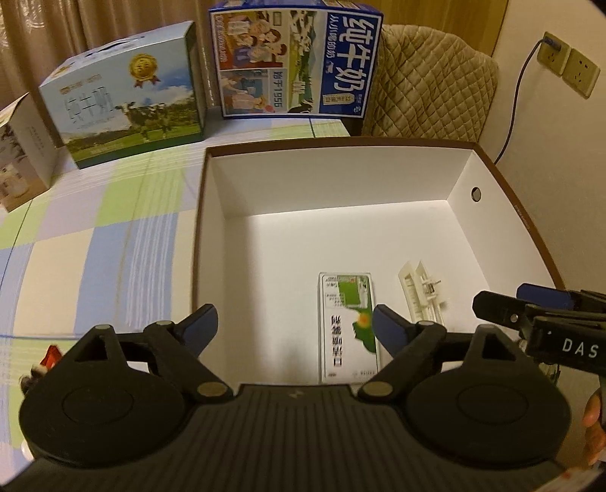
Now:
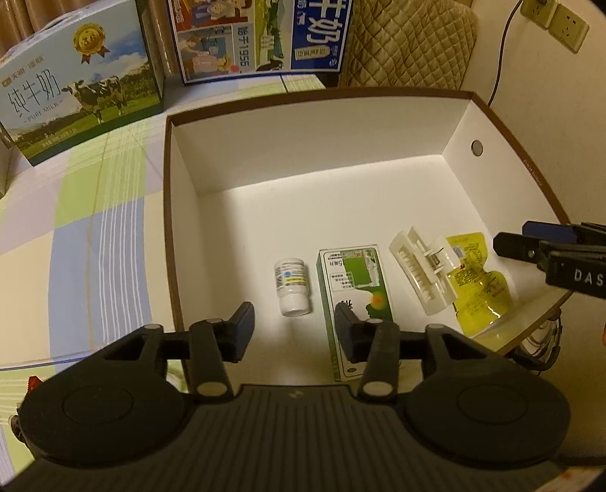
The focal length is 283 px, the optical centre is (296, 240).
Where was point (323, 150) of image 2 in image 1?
[335, 190]
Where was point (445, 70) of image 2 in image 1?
[465, 118]
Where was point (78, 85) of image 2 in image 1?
[129, 106]
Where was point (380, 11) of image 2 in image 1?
[403, 62]
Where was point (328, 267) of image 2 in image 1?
[325, 287]
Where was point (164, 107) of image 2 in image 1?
[203, 137]
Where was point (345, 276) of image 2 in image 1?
[338, 296]
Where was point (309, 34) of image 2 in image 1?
[336, 82]
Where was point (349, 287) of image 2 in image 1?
[340, 306]
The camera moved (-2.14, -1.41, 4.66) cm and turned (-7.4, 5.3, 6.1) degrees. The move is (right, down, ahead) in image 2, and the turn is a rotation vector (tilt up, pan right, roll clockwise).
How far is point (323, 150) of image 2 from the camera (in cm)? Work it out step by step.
In image 1: (335, 190)
Lens distortion: small
Without the rotation = (335, 190) rotated by (7.4, -5.3, -6.1) degrees = (302, 149)
Parallax in x = 302 - 323 = -21 px
Pixels from centre = 302 - 296 = 6 px
Depth = (focal length × move right - pixels from centre × move ahead) / parallax = (283 × (-2.14) - 6 × 4.66) / (-21) = (-605.62 - 27.96) / (-21) = -633.58 / (-21) = 30.2 cm
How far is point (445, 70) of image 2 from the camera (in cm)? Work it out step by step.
In image 1: (465, 118)
Lens distortion: too large to triangulate
Depth ≈ 52.9 cm
